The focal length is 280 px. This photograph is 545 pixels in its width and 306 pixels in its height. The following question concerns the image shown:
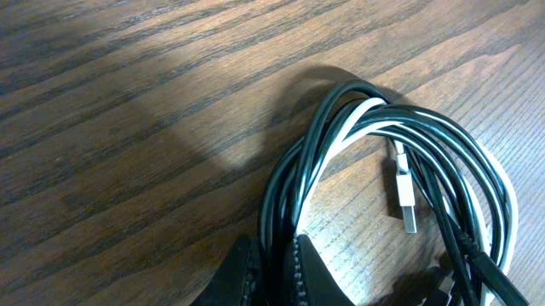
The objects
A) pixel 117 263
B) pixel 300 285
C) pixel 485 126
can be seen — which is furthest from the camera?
pixel 485 126

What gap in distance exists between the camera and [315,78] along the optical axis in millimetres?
109

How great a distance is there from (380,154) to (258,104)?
6.1 cm

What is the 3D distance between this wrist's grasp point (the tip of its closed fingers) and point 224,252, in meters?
0.016

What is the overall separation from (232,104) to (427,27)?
0.106m

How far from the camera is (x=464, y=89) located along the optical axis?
14.7 centimetres

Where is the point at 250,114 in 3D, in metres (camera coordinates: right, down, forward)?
(-0.008, -0.014, 0.099)

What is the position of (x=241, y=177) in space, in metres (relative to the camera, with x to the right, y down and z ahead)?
(-0.012, 0.008, 0.098)

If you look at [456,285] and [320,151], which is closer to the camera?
[320,151]

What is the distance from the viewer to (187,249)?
0.091 metres

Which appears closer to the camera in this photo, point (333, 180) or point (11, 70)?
point (11, 70)

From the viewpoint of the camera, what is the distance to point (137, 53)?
8.4 centimetres

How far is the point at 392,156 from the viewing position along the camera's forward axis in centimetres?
12.7

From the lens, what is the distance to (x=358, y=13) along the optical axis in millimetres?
117

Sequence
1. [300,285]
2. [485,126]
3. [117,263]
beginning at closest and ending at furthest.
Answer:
[300,285]
[117,263]
[485,126]

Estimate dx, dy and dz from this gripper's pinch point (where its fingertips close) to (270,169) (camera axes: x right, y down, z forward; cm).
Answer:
(-0.1, -2.8, 0.7)

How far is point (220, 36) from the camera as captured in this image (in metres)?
0.094

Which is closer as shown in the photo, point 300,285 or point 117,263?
point 300,285

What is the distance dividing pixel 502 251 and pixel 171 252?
0.135 metres

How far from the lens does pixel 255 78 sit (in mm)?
99

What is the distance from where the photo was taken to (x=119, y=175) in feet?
0.271

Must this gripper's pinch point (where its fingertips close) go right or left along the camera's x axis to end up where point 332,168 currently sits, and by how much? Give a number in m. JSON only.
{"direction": "right", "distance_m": 0.025}

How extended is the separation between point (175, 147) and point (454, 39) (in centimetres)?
14.8

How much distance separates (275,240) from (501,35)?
7.02 inches

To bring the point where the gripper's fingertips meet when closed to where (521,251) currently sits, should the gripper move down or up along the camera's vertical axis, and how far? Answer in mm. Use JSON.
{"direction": "down", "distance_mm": 29}

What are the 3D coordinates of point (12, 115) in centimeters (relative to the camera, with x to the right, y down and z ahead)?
(-6.9, -1.0, 7.2)

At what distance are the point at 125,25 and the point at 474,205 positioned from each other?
0.147 metres
